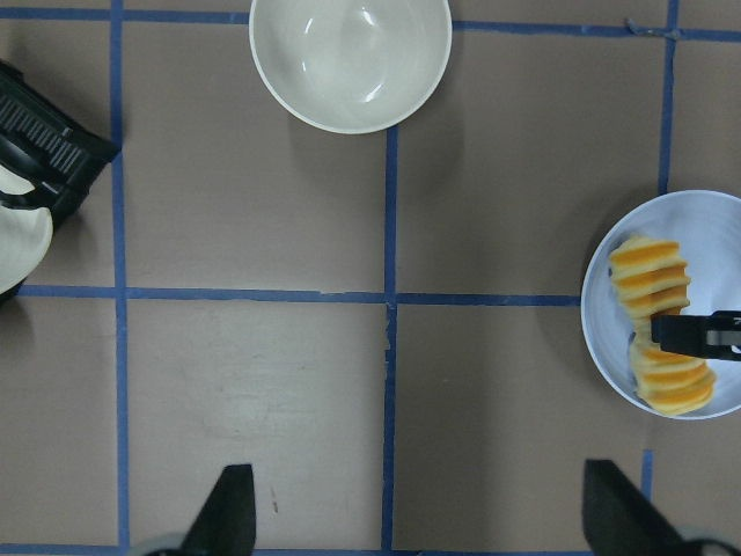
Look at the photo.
The sideways correction needed to align the end effector with the plate @ 698,219 is 28 cm right.
The depth of the plate @ 698,219 is 48 cm.
Looking through the wrist camera, the vertical separation between the gripper's forward line and the plate @ 698,219 is 8 cm up.
